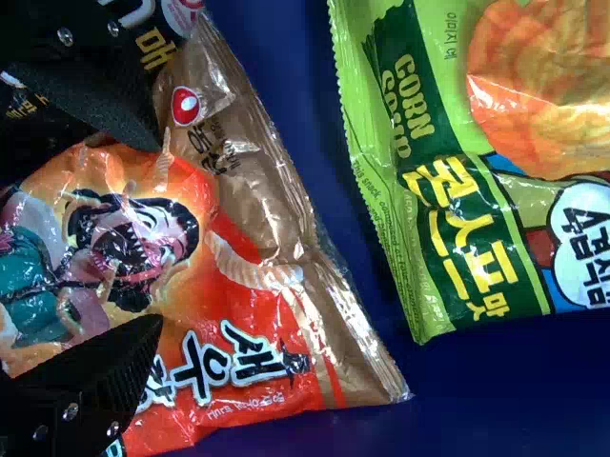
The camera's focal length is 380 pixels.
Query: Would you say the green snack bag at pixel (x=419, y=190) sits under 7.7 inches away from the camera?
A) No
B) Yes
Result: B
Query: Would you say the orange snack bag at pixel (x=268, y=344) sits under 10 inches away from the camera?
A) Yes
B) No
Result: A
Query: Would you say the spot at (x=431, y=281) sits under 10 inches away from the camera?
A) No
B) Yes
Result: B
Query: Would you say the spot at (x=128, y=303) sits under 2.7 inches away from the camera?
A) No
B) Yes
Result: A
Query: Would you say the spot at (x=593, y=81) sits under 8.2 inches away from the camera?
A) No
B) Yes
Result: B
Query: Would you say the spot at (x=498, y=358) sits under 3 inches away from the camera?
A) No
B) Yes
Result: A
